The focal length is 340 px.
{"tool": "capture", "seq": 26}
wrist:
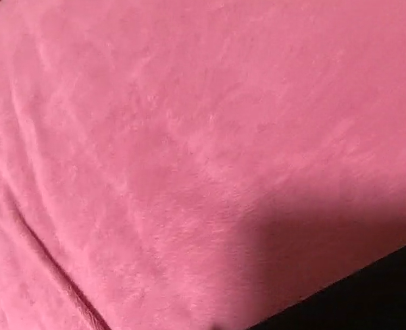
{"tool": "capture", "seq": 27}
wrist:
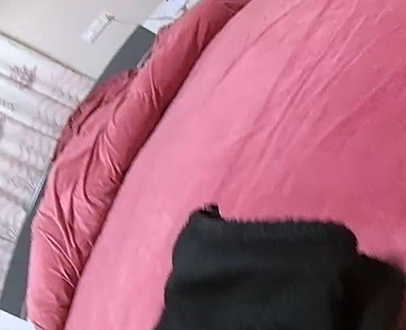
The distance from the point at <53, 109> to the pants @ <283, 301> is 208.9 cm.
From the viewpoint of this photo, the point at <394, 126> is 14.6 cm away.
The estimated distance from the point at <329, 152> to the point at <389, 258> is 8.6 cm.
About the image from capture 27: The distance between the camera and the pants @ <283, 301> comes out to 10.8 cm.
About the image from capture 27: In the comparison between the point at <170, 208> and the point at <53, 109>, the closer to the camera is the point at <170, 208>.
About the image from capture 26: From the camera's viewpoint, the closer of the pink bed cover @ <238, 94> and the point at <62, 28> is the pink bed cover @ <238, 94>.
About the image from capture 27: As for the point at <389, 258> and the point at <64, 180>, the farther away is the point at <64, 180>.
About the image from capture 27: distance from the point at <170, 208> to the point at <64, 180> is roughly 104.8 cm
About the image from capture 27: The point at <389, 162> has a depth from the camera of 13.6 cm.
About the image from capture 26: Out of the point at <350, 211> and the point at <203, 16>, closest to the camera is the point at <350, 211>.
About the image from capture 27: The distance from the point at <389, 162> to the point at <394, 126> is 2.3 cm.
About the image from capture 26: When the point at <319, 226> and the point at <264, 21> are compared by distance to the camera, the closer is the point at <319, 226>.
